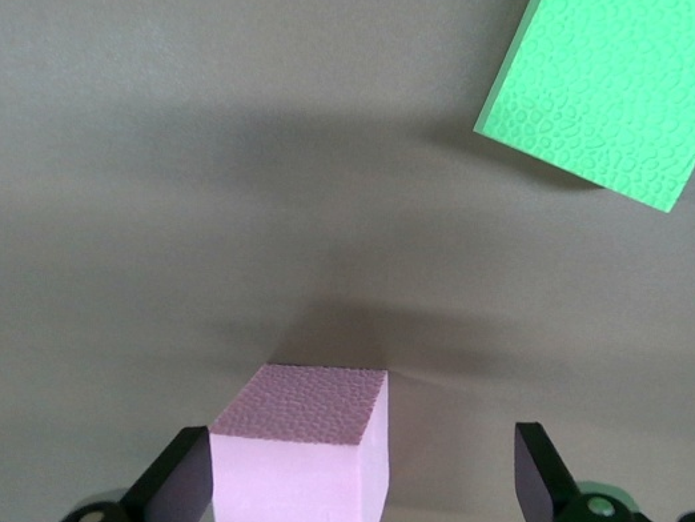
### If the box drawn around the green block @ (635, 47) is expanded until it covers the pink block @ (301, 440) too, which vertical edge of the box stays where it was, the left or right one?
right

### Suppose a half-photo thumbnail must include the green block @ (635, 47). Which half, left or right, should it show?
right

